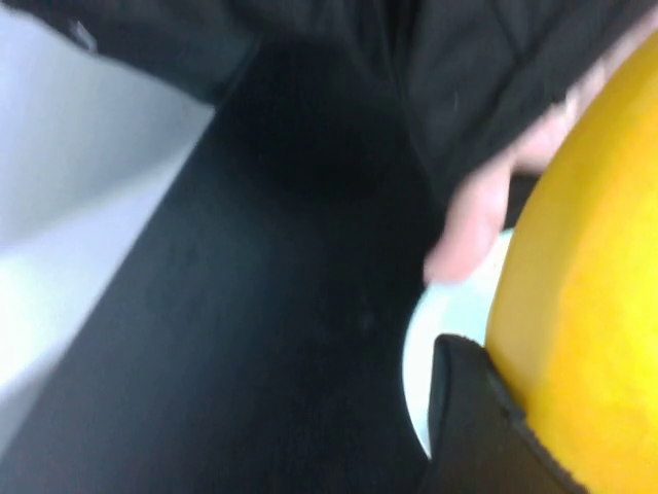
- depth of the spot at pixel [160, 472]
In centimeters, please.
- 49.8 cm
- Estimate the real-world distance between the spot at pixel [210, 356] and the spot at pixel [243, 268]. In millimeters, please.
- 75 mm
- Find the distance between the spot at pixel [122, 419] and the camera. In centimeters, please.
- 51.1 cm
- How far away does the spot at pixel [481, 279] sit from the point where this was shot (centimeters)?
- 41.2 cm
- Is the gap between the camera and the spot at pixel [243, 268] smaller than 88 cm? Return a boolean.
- true
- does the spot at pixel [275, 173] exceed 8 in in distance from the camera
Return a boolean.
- true
